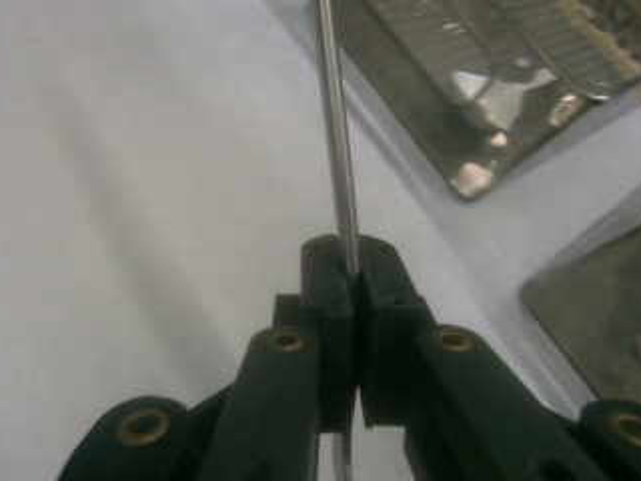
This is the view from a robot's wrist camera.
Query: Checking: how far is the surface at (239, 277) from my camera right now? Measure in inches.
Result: The camera sees the surface at (239, 277) at a depth of 6.5 inches.
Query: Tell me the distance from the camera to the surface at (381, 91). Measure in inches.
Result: The distance between the lens and the surface at (381, 91) is 9.2 inches.
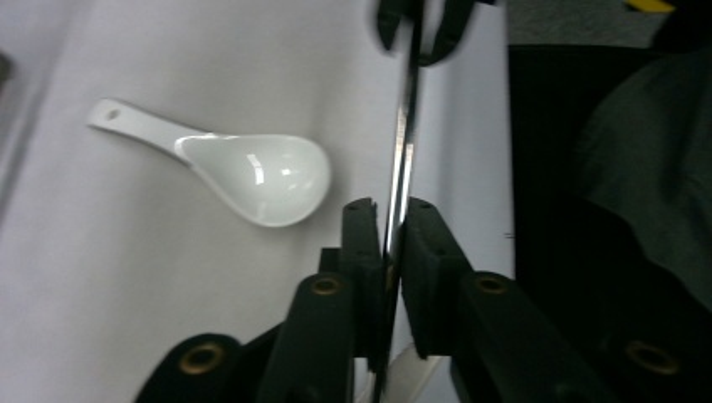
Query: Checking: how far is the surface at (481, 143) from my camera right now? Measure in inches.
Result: The camera sees the surface at (481, 143) at a depth of 7.0 inches.
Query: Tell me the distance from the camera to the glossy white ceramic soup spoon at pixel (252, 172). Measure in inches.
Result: The distance between the lens and the glossy white ceramic soup spoon at pixel (252, 172) is 6.5 inches.
